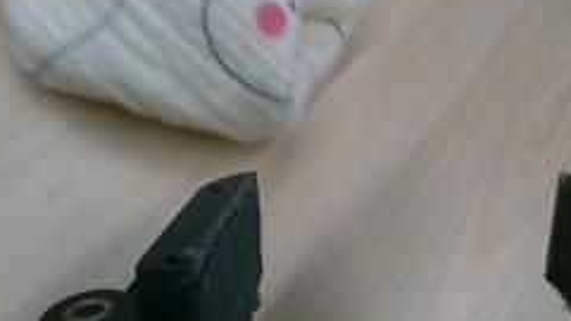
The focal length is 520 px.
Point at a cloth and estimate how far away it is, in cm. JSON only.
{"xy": [167, 1], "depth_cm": 12.3}
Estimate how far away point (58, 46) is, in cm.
12.8
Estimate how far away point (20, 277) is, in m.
0.117
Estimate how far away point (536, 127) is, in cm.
19.6
